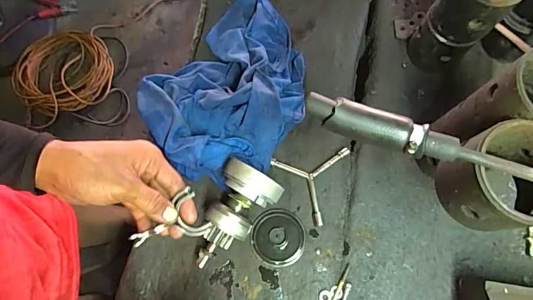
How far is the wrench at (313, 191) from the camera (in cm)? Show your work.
Edges: (346, 146), (317, 226)
True size across the line of sight: about 12.0 cm
Size in the image = sqrt((346 - 317)^2 + (226 - 146)^2) = 85 px
Focal length: about 370 px
Distance from the camera = focal length * true size / size in the image = 370 * 12.0 / 85 = 52.2 cm
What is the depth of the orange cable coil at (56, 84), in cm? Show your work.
Edges: (16, 93), (109, 51)
True size across the line of sight: about 39.4 cm
Size in the image = sqrt((109 - 16)^2 + (93 - 51)^2) = 102 px
Distance from the camera = focal length * true size / size in the image = 370 * 39.4 / 102 = 142.9 cm
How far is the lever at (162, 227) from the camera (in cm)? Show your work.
Edges: (129, 240), (194, 191)
True size across the line of sight: about 8.5 cm
Size in the image = sqrt((194 - 129)^2 + (240 - 191)^2) = 81 px
Distance from the camera = focal length * true size / size in the image = 370 * 8.5 / 81 = 38.8 cm
